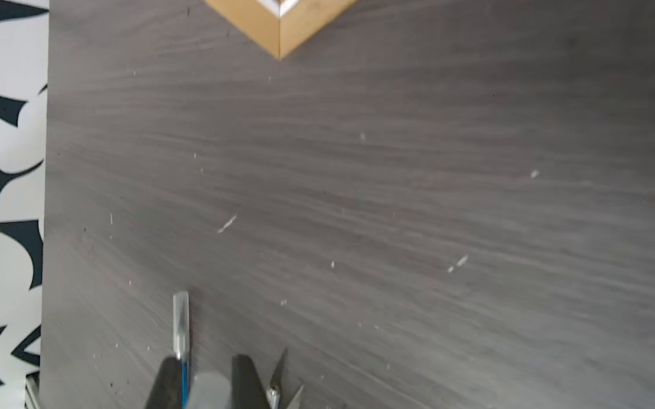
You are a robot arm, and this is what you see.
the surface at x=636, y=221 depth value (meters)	0.152
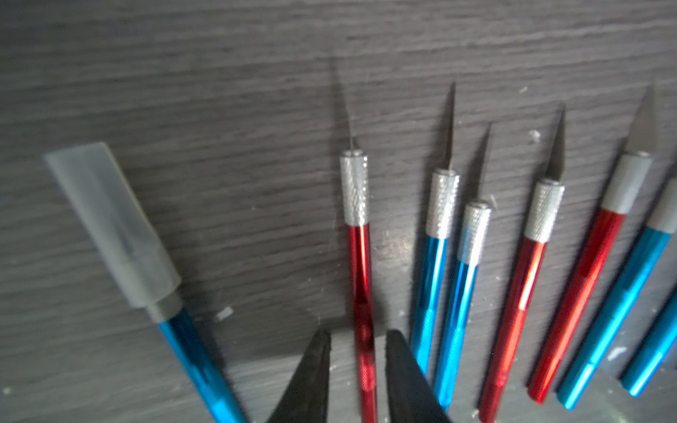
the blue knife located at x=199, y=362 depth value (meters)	0.086
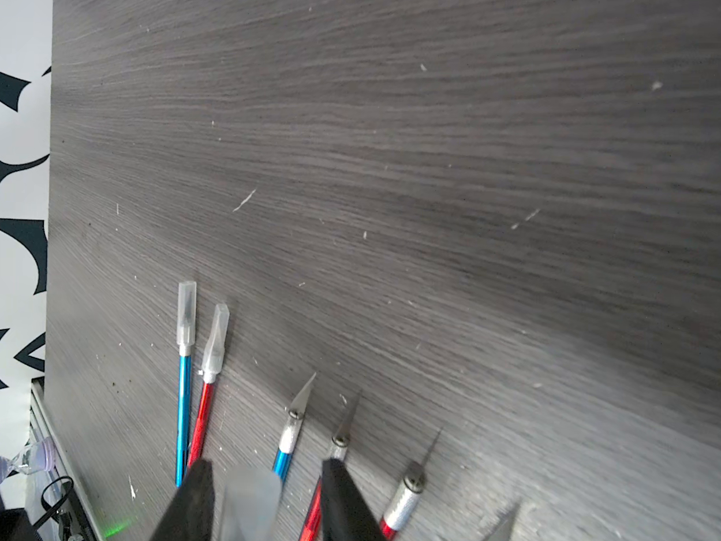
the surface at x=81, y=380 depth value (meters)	0.399
